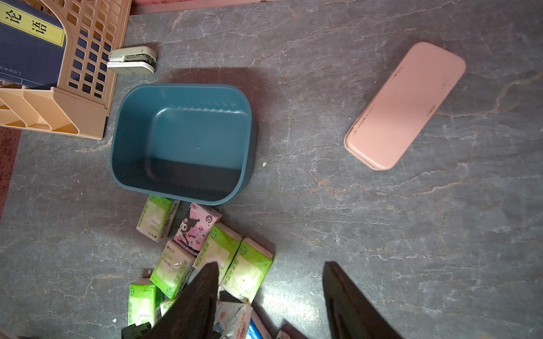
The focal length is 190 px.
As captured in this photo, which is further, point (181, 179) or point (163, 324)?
point (181, 179)

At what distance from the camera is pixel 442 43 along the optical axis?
27.1cm

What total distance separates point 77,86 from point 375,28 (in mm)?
537

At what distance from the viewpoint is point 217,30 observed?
370mm

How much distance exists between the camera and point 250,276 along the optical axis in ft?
0.910

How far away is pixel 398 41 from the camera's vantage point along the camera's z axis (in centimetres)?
28.6

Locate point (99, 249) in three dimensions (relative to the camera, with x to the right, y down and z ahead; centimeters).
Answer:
(-34.5, 15.9, 38.8)

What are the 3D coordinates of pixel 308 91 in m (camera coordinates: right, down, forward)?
(0.067, -0.115, 0.313)

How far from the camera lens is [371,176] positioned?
27.8 cm

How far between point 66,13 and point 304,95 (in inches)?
17.25

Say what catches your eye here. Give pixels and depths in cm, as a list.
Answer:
- plain pink rounded case [405, 105]: 24.8 cm

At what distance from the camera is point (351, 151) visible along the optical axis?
0.270 m

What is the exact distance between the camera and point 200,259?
299 millimetres

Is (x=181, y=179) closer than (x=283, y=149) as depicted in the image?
No

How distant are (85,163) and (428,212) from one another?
0.645 metres

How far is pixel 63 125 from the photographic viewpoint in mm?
407

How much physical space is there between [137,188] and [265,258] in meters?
0.223

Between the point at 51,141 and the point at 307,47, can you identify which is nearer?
the point at 307,47
